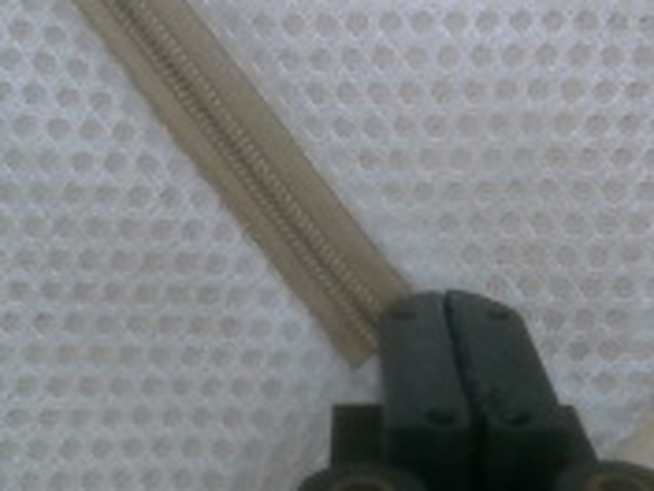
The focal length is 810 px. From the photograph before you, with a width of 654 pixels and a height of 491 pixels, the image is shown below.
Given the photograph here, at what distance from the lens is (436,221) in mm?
97

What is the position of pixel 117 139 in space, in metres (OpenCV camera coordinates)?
(-0.029, -0.015, 0.117)

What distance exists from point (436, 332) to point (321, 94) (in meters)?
0.044

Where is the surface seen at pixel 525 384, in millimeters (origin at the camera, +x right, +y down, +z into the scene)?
(18, 13, 72)

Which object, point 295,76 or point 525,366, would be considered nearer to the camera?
point 525,366

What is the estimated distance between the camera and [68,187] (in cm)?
11.6

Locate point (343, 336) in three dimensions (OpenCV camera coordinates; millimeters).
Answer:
(2, 11, 95)

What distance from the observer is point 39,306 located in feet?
0.359

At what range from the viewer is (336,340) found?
3.74 inches

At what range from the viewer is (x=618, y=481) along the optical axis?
61 millimetres

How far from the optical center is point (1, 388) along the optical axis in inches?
3.98

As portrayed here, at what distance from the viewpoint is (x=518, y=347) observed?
79 mm

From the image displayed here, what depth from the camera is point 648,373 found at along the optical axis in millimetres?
90

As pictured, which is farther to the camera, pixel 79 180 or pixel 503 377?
pixel 79 180

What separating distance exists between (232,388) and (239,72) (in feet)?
0.154

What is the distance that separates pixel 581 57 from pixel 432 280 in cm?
3.8

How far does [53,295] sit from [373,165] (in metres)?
0.046

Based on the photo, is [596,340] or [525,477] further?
[596,340]

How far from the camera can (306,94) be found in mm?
115

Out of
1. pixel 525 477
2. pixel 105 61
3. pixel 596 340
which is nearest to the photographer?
pixel 525 477

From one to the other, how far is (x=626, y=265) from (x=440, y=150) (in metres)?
0.031

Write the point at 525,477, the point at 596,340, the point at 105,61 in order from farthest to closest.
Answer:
1. the point at 105,61
2. the point at 596,340
3. the point at 525,477

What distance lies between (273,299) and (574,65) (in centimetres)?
5.1
